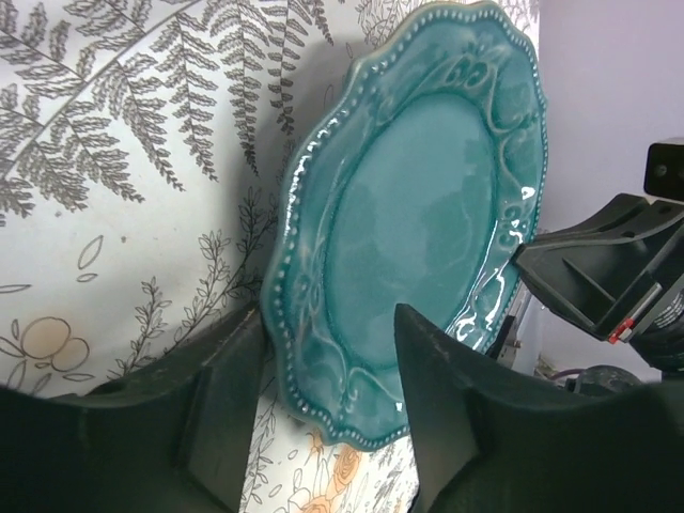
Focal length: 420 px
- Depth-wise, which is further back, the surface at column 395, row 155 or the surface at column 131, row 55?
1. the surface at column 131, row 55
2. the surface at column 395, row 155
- 2
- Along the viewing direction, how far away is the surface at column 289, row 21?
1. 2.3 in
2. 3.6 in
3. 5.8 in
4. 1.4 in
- 3
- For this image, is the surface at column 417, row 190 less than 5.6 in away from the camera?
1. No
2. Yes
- 1
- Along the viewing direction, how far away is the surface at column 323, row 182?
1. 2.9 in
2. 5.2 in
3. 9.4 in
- 2
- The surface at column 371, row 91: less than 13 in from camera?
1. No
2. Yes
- 2
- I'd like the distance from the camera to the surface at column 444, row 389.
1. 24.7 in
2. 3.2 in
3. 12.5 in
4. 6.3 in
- 2
